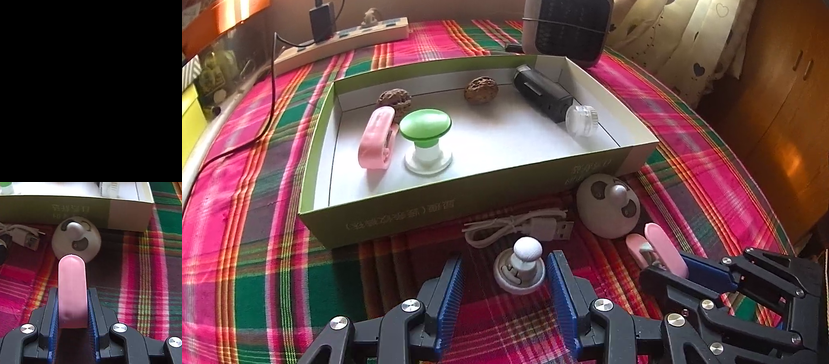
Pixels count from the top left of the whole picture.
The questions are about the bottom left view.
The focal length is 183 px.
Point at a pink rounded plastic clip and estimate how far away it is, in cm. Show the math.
Pixel: (72, 286)
Edge pixels: (71, 254), (73, 328)
Apparent size = sqrt((73 - 71)^2 + (328 - 254)^2) = 74 px
Actual size: about 4.7 cm
Distance from the camera = focal length * actual size / apparent size = 183 * 4.7 / 74 = 11.6 cm
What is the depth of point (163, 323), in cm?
11.1
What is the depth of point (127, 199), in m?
0.139
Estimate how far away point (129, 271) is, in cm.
14.1
